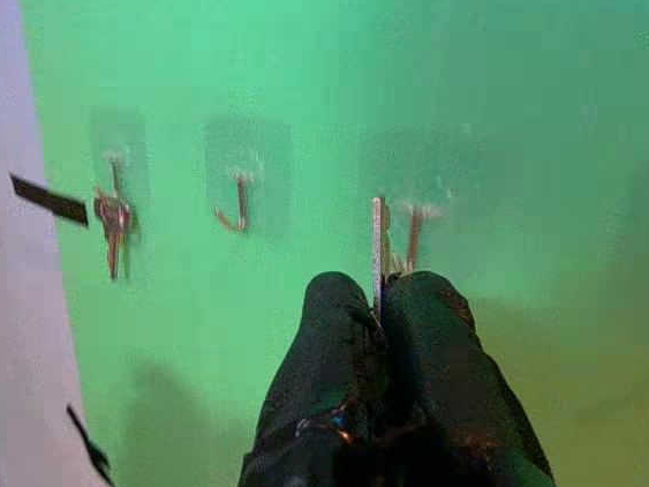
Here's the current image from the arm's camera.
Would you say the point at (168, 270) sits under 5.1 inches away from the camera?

nope

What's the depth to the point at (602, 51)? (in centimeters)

11.5 centimeters

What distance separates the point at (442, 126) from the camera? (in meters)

0.144 meters

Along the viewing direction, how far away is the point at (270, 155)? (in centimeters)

18.7 centimeters

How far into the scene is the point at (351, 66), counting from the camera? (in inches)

6.2 inches

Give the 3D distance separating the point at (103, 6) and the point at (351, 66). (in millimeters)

140 millimeters

